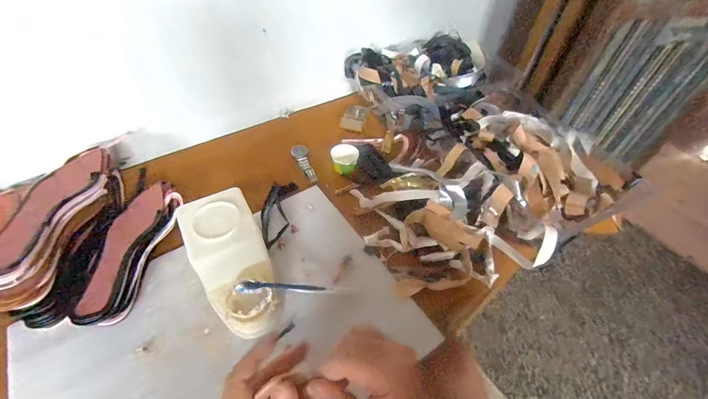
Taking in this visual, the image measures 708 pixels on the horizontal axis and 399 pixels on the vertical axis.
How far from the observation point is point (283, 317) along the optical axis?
49.9 cm

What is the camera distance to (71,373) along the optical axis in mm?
438

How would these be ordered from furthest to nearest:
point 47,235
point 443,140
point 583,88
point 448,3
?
point 448,3 > point 583,88 > point 443,140 > point 47,235

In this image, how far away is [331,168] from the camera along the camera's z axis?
72.3cm

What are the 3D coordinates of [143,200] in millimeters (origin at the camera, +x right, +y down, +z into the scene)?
(-374, 1, 586)

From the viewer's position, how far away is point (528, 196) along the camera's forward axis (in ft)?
1.855

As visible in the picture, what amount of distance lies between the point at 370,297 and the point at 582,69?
831 millimetres

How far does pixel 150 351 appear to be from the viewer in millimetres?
466

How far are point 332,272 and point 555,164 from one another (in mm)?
450

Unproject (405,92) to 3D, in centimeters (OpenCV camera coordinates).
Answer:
(11.9, -24.5, 75.8)

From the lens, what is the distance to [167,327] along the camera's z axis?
0.488 meters

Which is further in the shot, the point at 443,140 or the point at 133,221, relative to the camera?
the point at 443,140

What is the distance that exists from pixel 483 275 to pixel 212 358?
440mm

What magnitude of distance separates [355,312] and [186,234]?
0.267 meters

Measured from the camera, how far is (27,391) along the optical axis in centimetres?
41.8

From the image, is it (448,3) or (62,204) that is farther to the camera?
(448,3)

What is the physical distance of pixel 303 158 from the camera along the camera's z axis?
2.406 ft

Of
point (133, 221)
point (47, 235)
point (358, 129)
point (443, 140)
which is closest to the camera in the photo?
point (47, 235)

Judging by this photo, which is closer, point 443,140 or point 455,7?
point 443,140

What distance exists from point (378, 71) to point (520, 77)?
50.1 centimetres

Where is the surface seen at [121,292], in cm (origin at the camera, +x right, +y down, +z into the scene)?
(-33.8, 13.4, 47.8)

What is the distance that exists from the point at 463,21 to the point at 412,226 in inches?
31.31

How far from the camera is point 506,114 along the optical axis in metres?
0.715
